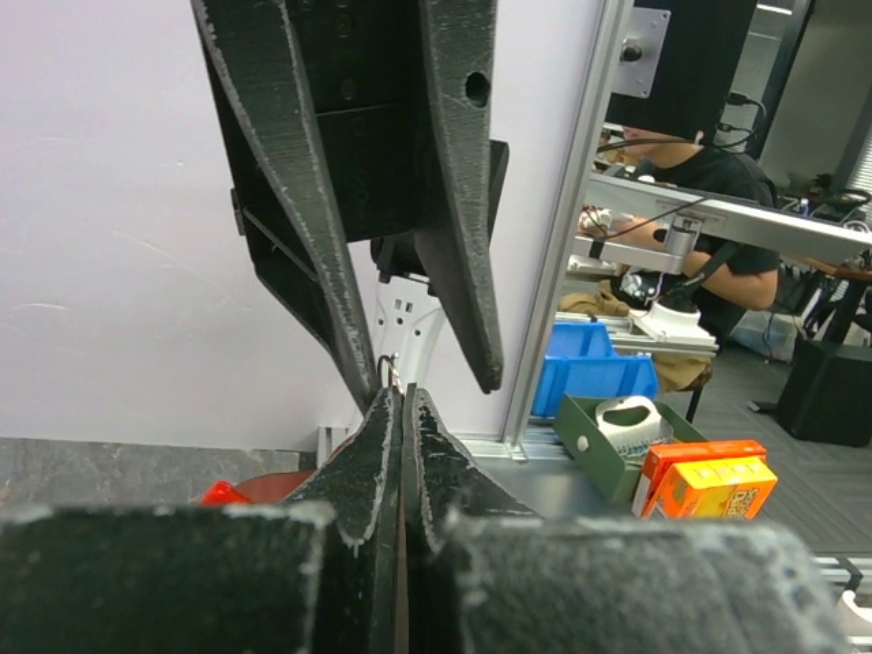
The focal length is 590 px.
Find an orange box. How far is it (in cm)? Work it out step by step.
Pixel: (709, 489)
Edge pixels: (657, 487), (771, 487)
Span in pixels = 771 − 657 = 114 px
Physical span ≈ 14.2 cm
Distance = focal length × physical span / span in pixels = 590 × 14.2 / 114 = 73.5 cm
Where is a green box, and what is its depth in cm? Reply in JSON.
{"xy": [612, 470], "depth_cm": 79.7}
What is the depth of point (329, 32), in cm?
16.1
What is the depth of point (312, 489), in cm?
8.6
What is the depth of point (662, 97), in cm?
85.0
